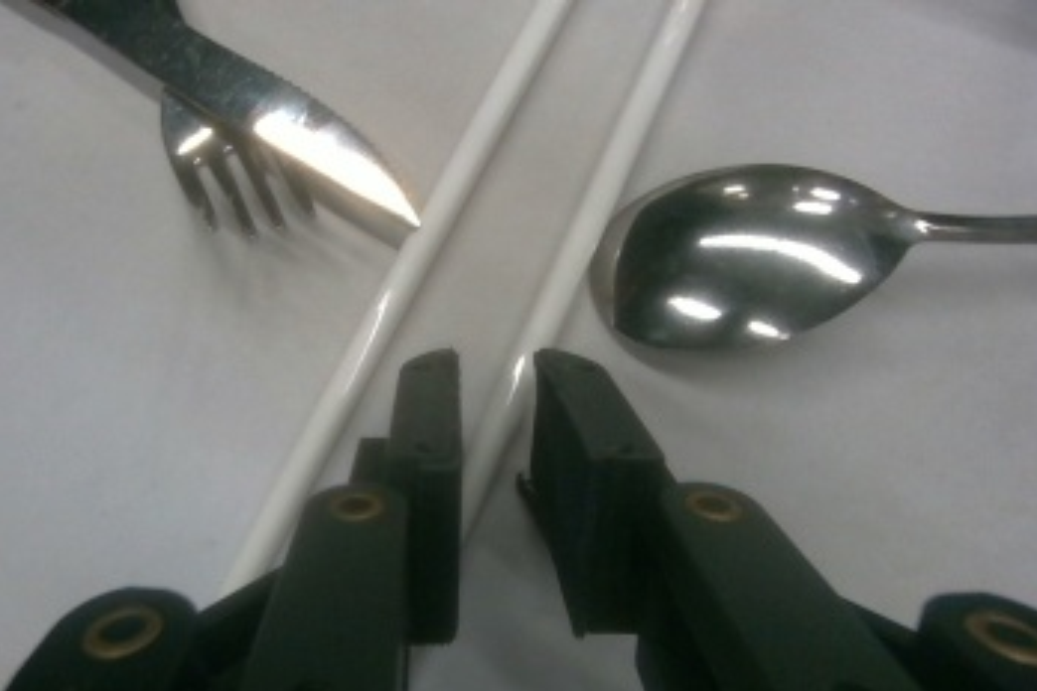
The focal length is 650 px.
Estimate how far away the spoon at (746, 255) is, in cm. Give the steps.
Physical size ~ 7.4 cm
Edge pixels: (590, 278), (1014, 217)
Size in pixels = sqrt((1014 - 590)**2 + (278 - 217)**2) = 428 px
Distance from the camera = focal length * physical size / size in pixels = 650 * 7.4 / 428 = 11.2 cm
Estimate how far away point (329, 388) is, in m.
0.119
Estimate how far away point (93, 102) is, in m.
0.146
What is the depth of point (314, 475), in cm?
11.4
